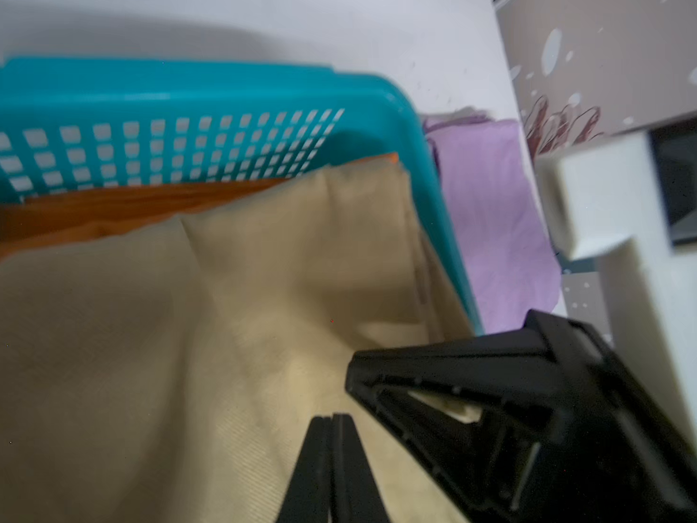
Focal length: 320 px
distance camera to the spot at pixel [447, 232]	21.7 cm
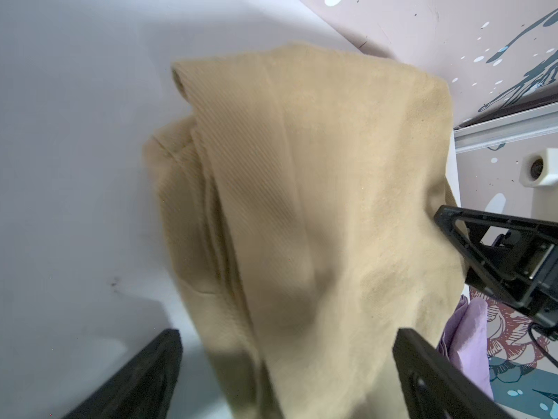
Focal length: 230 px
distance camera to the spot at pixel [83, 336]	8.4 cm
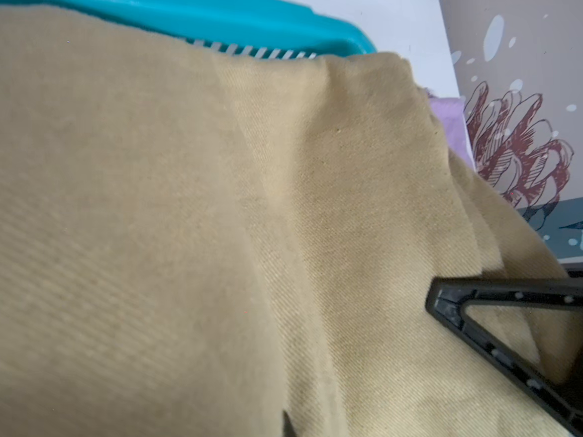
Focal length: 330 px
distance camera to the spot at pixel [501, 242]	16.7 cm
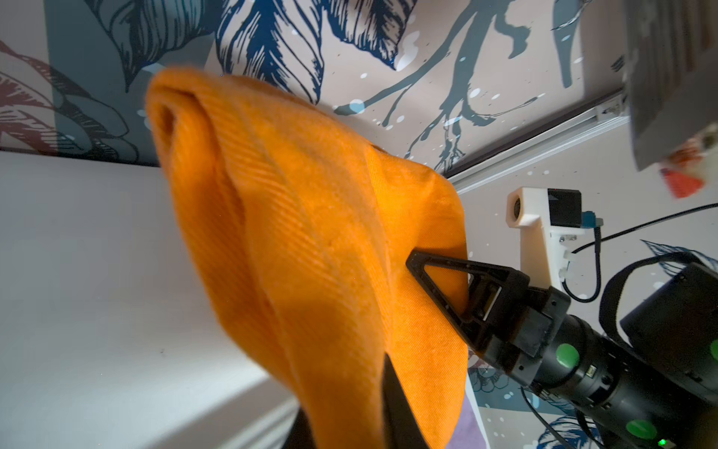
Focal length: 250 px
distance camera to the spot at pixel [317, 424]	5.9 cm
